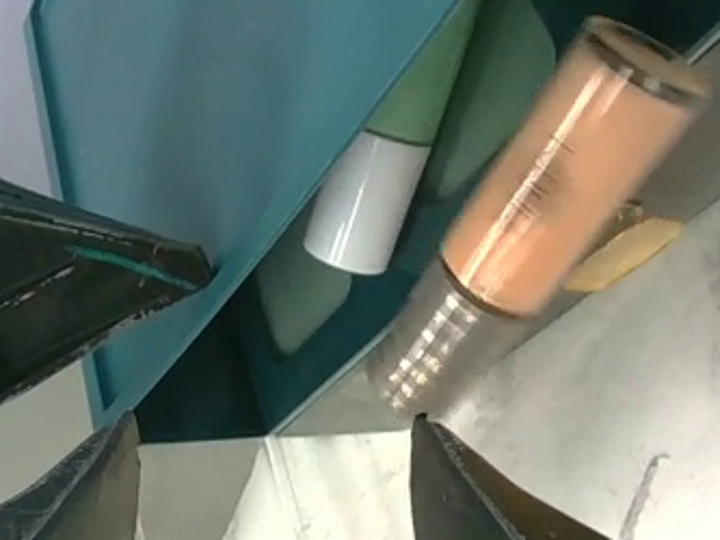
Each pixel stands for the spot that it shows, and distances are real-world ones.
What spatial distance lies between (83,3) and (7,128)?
0.201 m

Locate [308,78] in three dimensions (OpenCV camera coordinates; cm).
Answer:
(-1.4, -4.9, 22.2)

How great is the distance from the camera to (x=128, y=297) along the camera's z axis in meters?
0.239

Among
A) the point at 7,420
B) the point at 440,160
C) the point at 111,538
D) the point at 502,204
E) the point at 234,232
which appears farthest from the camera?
the point at 7,420

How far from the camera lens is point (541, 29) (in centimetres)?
25.1

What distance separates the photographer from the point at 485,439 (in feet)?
1.232

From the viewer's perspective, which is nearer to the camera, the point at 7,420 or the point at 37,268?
the point at 37,268

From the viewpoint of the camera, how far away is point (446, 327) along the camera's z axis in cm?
23.9

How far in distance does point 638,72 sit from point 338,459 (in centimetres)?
31.3

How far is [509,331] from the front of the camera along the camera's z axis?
0.235 metres

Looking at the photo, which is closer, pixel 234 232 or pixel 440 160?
pixel 234 232

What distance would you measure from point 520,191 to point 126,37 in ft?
0.587

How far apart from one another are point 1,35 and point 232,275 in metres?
0.349

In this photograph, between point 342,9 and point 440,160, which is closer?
point 342,9

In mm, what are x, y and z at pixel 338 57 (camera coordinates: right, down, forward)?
(-6, -52, 212)

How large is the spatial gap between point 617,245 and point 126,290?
0.148 metres

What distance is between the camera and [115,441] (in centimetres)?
12.7

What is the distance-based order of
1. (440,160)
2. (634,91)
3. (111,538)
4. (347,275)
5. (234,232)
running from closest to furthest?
1. (111,538)
2. (634,91)
3. (234,232)
4. (440,160)
5. (347,275)

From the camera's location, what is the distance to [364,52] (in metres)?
0.203

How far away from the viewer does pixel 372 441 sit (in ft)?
1.437

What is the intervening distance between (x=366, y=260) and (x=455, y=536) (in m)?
0.179

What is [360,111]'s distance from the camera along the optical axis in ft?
0.664

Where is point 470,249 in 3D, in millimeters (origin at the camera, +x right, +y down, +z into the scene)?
(28, -5, 225)
